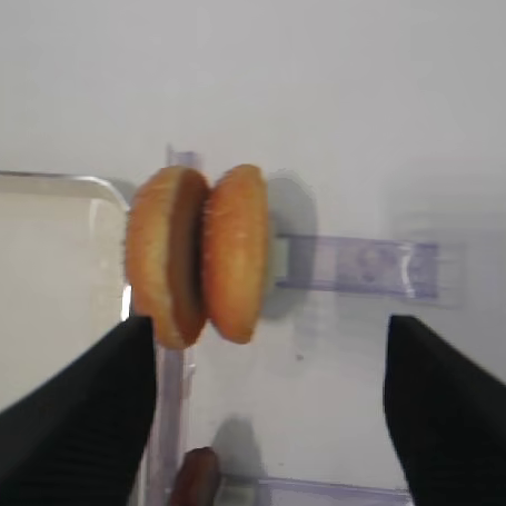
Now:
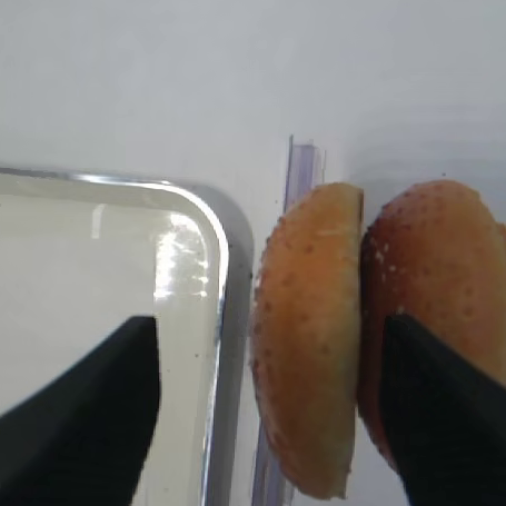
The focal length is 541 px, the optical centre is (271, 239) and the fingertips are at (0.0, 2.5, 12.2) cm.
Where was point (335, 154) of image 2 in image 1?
[208, 157]
